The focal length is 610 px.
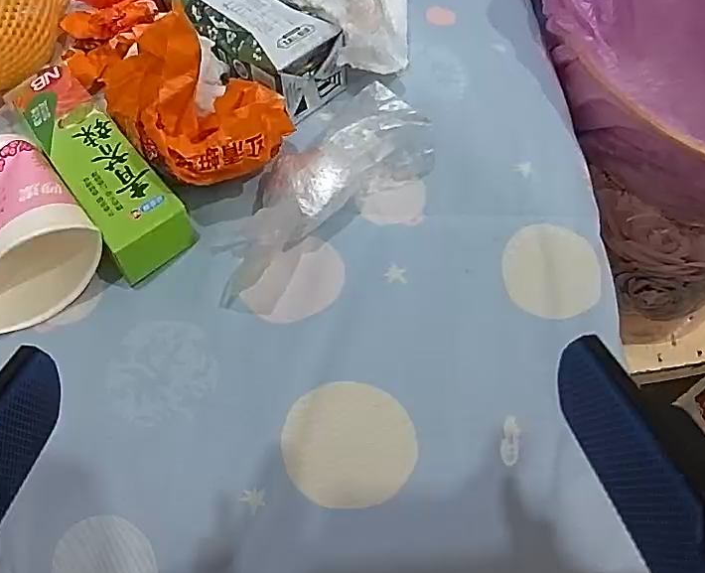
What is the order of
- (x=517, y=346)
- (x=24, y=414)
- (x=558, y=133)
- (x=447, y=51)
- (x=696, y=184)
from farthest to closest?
(x=447, y=51), (x=558, y=133), (x=696, y=184), (x=517, y=346), (x=24, y=414)

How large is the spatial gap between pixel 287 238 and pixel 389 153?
0.069m

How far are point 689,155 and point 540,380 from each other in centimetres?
13.5

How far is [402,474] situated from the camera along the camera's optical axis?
0.761ft

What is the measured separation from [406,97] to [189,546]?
249mm

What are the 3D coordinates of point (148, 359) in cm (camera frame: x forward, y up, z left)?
(25.9, -3.5, 8.9)

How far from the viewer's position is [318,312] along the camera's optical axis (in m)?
0.266

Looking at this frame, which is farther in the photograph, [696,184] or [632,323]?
[632,323]

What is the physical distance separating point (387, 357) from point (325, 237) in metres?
0.066

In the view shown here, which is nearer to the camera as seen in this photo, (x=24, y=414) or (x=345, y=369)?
(x=24, y=414)

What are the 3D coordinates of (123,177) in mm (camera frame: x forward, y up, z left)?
(270, 49, 108)

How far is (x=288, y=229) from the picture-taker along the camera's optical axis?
0.286 m

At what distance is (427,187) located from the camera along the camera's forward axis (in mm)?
296

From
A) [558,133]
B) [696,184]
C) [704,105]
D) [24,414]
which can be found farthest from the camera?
[704,105]

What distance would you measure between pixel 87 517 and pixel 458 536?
146 millimetres

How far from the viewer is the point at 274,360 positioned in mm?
256

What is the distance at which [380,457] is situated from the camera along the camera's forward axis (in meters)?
0.235

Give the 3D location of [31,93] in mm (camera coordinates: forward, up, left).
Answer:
(304, 105, 186)

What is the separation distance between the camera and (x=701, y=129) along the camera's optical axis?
1.509ft

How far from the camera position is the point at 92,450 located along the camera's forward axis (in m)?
0.238

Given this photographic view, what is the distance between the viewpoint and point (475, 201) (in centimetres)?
29.1

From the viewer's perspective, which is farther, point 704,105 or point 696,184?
point 704,105

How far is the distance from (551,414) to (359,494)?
3.27 inches
